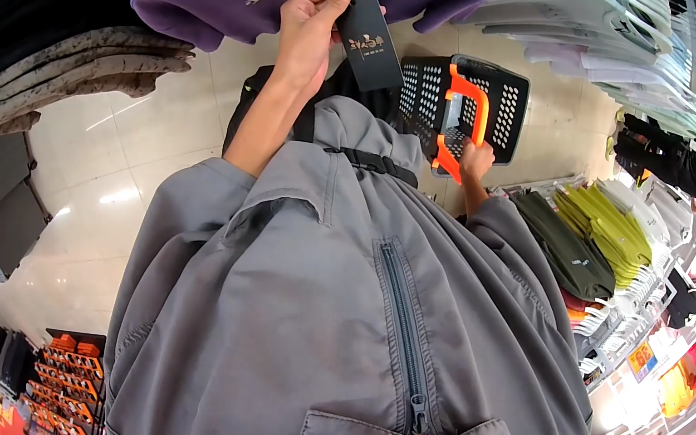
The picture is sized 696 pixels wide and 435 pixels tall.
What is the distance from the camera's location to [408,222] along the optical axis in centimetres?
25.0

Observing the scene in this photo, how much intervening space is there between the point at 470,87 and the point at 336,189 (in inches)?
19.69

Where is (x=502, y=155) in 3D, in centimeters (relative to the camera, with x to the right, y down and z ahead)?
(67.0, -26.7, 105.4)

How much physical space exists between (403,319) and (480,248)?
0.155 m

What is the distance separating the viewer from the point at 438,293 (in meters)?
0.193

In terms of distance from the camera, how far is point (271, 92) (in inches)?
9.04

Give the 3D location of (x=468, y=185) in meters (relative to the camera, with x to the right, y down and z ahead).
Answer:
(0.232, -0.062, 0.501)

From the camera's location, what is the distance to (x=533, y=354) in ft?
0.615

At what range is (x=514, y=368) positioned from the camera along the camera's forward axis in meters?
0.169

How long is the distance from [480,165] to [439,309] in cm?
45.7

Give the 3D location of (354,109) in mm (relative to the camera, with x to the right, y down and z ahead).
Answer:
(9, -135, 332)

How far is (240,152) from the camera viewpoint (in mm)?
262

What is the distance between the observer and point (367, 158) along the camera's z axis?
0.337 m

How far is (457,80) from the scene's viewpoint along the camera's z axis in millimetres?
630

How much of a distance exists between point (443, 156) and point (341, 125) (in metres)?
0.524

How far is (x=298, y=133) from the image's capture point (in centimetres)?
31.1

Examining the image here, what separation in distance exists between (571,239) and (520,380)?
50.19 inches
